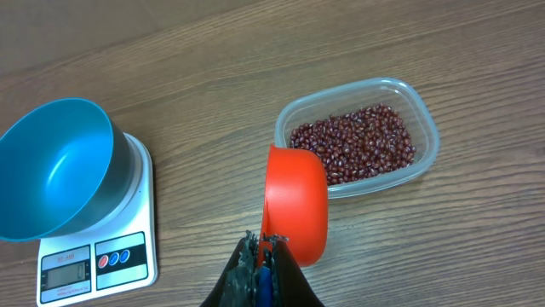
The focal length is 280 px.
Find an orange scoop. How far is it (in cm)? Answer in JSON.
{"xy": [296, 205], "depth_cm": 11.8}
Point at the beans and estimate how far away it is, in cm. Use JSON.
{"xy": [358, 140], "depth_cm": 30.9}
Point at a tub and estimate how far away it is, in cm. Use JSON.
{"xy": [427, 128], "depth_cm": 27.7}
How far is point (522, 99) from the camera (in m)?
0.343
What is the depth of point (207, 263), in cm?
33.0
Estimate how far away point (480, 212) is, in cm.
30.1
